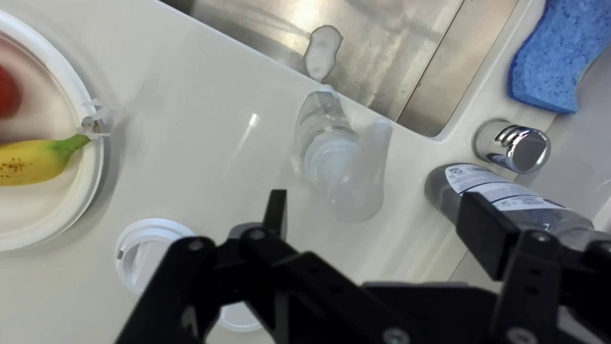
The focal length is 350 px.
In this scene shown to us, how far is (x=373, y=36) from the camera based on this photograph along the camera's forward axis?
0.482m

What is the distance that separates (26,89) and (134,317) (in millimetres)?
326

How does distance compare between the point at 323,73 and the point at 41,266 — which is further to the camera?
the point at 323,73

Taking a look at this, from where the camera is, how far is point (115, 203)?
35.1 centimetres

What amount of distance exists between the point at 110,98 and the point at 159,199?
0.347ft

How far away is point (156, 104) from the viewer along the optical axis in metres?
0.327

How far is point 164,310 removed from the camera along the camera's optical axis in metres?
0.086

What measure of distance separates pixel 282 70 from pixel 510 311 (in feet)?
0.946

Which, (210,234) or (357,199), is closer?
(357,199)

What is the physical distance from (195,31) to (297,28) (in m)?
0.192

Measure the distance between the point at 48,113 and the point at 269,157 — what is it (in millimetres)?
204

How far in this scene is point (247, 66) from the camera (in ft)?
1.063

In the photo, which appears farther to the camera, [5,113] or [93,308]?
[93,308]

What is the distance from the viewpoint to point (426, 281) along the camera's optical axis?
40.0 centimetres

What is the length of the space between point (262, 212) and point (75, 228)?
18.9 centimetres

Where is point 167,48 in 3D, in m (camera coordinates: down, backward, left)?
(-0.112, -0.314, 0.126)

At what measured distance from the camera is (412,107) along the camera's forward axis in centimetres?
50.1

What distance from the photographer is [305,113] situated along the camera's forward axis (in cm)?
31.5

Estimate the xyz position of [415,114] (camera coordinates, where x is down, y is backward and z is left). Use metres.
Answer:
(-0.084, -0.501, -0.153)

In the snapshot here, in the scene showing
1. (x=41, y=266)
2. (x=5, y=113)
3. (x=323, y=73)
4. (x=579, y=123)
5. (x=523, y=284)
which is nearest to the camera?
(x=523, y=284)

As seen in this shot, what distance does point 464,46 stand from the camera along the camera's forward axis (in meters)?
0.469

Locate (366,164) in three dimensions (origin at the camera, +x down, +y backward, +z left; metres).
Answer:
(-0.004, -0.170, -0.028)

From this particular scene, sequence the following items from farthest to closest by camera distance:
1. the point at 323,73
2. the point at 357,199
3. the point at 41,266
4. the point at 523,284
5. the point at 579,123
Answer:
1. the point at 323,73
2. the point at 41,266
3. the point at 579,123
4. the point at 357,199
5. the point at 523,284
